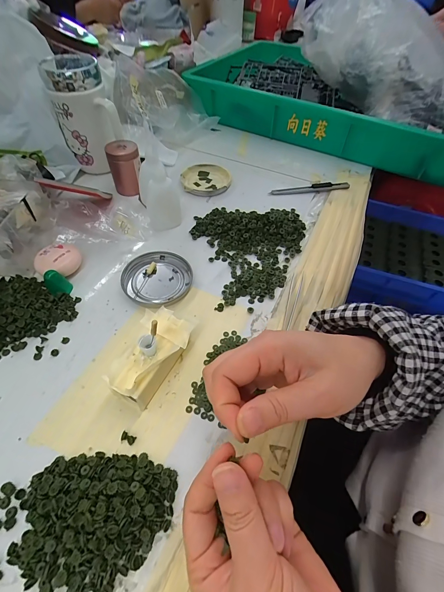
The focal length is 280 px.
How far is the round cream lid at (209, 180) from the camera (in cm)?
45.8
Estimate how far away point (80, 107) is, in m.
0.373
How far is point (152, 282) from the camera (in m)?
0.326
